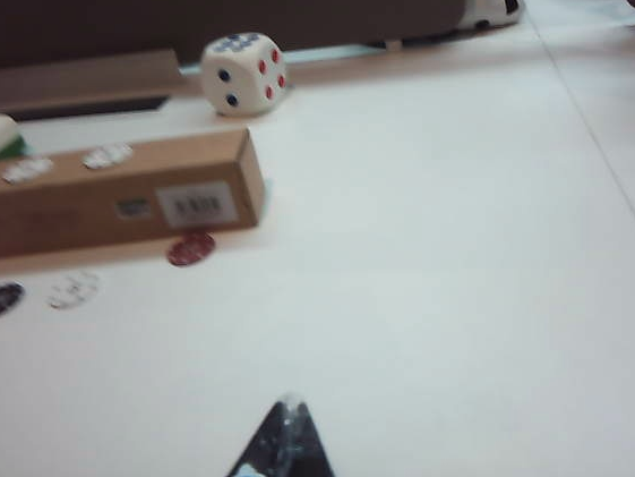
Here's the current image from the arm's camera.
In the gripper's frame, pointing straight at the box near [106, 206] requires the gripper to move down.
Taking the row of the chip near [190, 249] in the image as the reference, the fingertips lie below it.
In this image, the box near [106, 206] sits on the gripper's left.
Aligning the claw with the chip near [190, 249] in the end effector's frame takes 12 cm to the left and 17 cm down.
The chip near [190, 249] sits 35 cm from the gripper's fingertips.
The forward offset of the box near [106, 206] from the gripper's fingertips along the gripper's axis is 30 cm.
